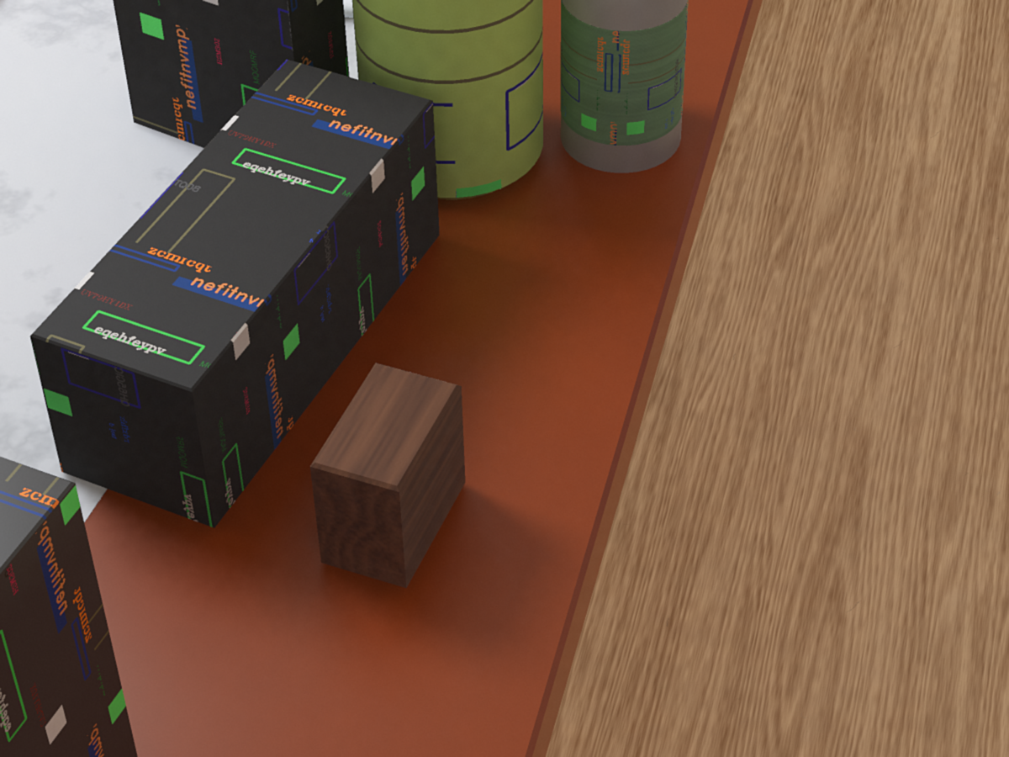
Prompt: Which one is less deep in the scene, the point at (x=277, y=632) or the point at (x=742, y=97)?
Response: The point at (x=277, y=632)

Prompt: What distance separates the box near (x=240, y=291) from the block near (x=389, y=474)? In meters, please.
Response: 0.094m

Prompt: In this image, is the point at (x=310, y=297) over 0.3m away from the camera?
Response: Yes

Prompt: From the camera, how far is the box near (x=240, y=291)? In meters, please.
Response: 0.773m

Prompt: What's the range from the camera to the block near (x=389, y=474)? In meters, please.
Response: 0.733m

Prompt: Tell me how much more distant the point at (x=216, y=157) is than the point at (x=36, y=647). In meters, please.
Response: 0.221m

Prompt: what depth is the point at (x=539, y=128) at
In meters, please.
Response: 0.921m

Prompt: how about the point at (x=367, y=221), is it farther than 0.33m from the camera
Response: Yes

